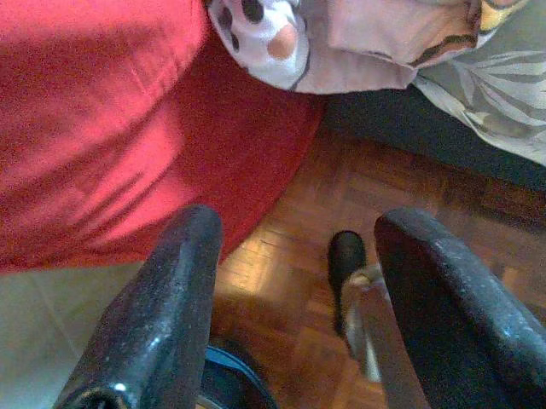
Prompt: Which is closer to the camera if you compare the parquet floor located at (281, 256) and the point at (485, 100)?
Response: the point at (485, 100)

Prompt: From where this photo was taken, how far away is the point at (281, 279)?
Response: around 25.9 inches

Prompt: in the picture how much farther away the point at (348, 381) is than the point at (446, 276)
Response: around 22.2 inches

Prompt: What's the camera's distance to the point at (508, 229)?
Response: around 24.6 inches

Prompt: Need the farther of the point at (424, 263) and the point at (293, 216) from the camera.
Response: the point at (293, 216)

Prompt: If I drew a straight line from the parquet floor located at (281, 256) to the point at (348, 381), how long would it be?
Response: around 10.3 inches

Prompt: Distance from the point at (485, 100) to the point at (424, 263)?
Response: around 15.3 inches

